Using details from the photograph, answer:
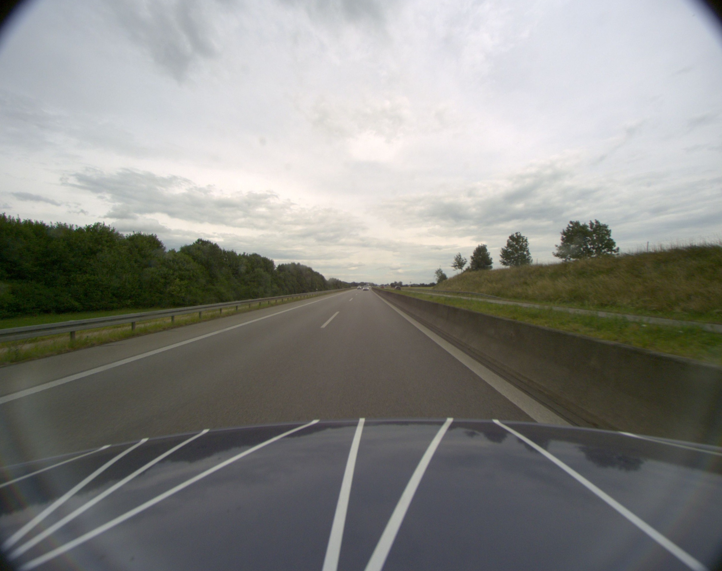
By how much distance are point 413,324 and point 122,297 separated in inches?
2118

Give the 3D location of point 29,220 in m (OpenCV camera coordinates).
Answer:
(-52.78, -10.24, 41.79)

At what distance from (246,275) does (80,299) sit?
4042 centimetres

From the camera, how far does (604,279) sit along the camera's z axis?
2353 centimetres

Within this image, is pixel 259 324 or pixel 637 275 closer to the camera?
pixel 259 324

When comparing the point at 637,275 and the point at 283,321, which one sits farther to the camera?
the point at 637,275

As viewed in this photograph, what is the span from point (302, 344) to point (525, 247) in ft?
175

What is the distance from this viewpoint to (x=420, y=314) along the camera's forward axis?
462 inches

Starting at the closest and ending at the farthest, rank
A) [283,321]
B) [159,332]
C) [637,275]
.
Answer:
[159,332] → [283,321] → [637,275]

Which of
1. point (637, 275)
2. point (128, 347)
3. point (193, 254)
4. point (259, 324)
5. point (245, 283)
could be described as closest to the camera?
point (128, 347)

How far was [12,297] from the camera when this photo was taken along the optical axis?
1218 inches

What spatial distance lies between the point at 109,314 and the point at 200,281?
19158mm

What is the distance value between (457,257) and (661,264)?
47766 millimetres

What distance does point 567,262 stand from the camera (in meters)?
32.2

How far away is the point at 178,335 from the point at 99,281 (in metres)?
45.3

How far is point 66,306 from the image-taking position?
3651 centimetres

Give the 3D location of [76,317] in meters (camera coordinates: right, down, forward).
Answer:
(-36.29, 4.12, 33.36)

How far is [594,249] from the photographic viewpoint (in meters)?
33.9

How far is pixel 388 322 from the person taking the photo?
1120 centimetres

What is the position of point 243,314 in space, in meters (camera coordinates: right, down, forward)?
(-7.45, 1.87, 16.52)

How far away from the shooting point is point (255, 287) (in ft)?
244

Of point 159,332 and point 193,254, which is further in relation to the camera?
point 193,254

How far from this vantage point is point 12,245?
36385mm
